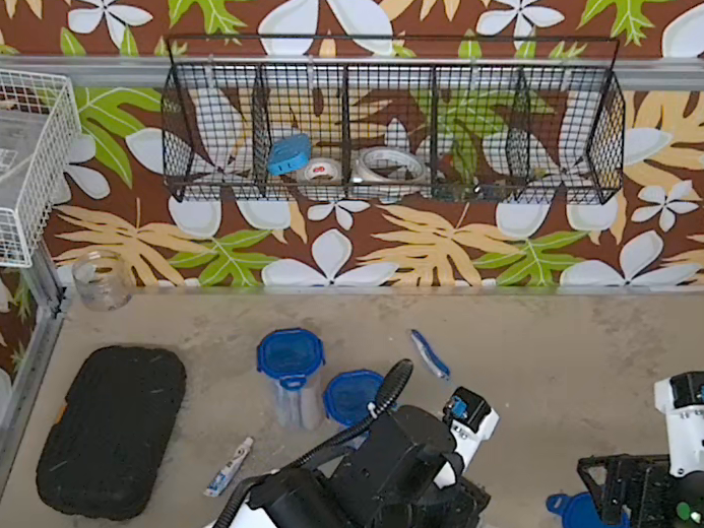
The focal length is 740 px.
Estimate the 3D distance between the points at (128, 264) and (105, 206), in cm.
11.5
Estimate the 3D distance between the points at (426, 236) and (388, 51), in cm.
31.6
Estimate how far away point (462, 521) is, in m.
0.665
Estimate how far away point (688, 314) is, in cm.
122.2
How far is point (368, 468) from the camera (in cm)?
58.0
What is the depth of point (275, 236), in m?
1.191
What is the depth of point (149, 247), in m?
1.208
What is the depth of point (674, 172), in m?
1.097
